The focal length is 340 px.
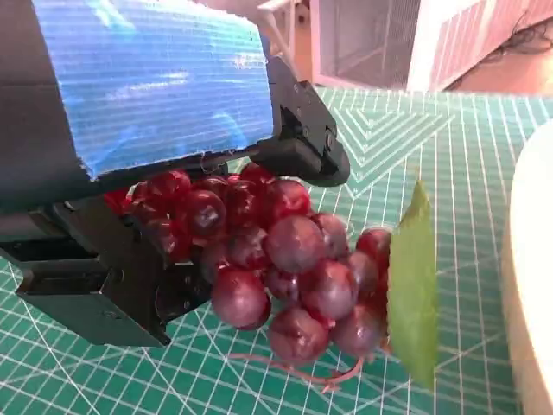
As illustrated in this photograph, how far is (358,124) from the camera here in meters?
0.292

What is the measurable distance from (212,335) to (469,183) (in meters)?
0.186

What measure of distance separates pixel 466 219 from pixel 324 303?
13.1 centimetres

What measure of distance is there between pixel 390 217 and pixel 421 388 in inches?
3.90

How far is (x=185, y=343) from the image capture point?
0.526 ft

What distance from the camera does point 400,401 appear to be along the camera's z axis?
0.435 ft

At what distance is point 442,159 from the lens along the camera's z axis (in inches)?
9.60

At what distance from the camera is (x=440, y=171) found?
0.234 metres

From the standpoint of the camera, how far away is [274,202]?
12.9cm

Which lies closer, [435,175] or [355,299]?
[355,299]

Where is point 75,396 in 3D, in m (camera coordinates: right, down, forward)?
(-0.088, 0.082, 0.148)

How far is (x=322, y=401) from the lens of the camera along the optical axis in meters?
0.135

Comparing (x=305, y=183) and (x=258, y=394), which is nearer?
(x=258, y=394)

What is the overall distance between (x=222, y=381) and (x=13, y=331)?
4.63 inches

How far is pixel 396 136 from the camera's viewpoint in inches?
10.70

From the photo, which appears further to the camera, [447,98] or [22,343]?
[447,98]

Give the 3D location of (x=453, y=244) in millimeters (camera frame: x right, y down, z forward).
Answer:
(99, 19, 188)

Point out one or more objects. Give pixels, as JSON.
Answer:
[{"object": "green leaf", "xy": [414, 284]}]
